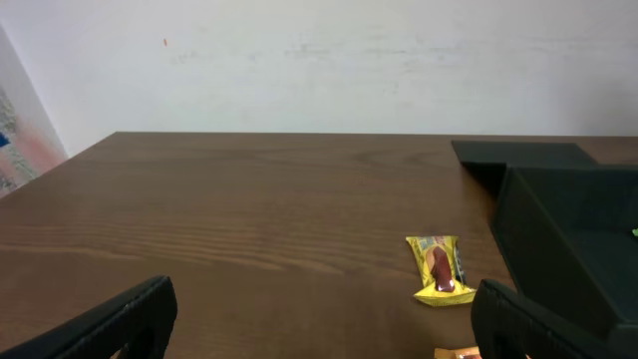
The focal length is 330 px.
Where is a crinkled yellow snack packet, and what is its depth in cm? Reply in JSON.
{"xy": [446, 290], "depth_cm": 27.1}
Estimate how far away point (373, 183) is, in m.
0.464
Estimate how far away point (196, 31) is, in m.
0.609
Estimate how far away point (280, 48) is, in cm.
60.4
